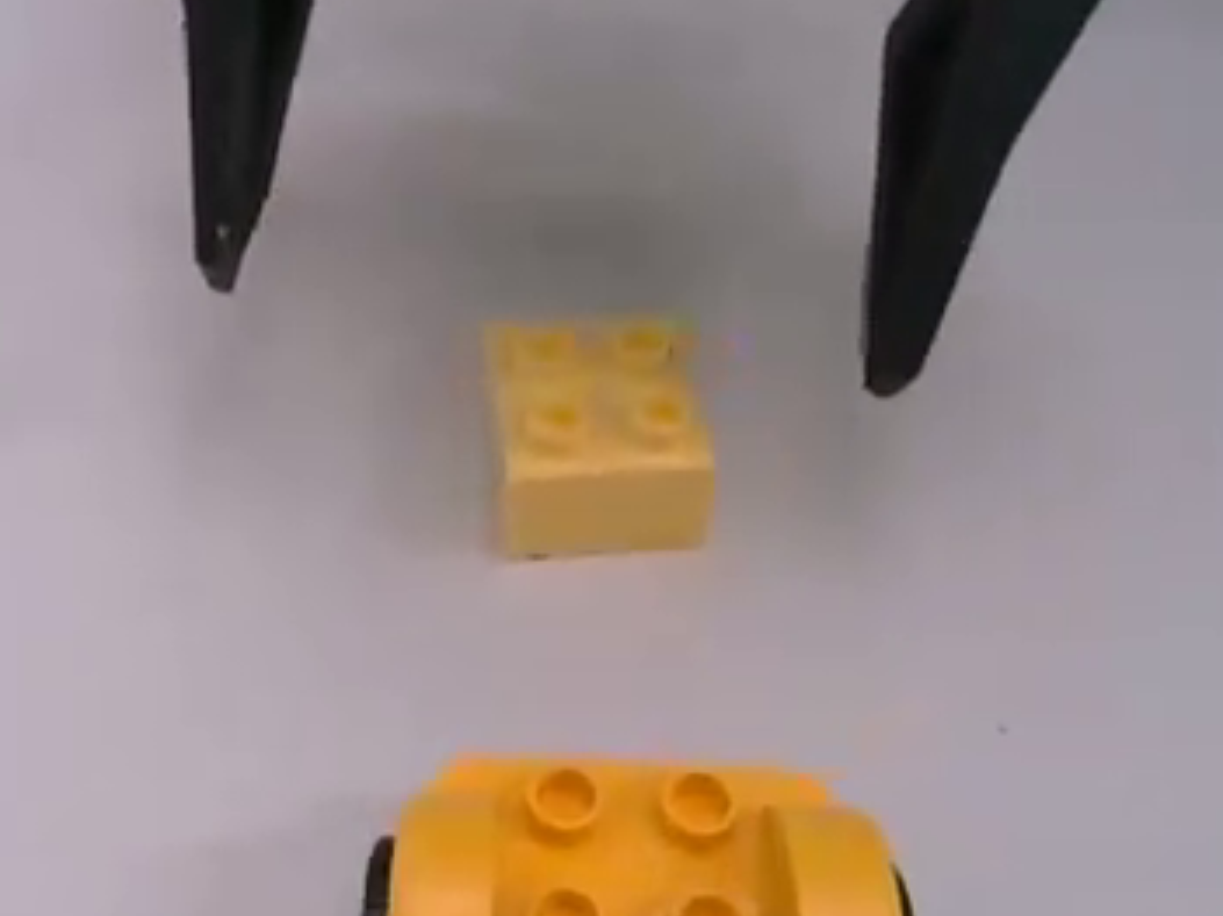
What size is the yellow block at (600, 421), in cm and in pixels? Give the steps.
Physical size ≈ 3.9 cm
Endpoints: (595, 323), (607, 553)
Size in the image = √((607 − 595)² + (553 − 323)²) = 230 px
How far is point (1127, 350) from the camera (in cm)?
24.9
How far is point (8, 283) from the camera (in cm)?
26.7
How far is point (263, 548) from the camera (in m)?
0.220
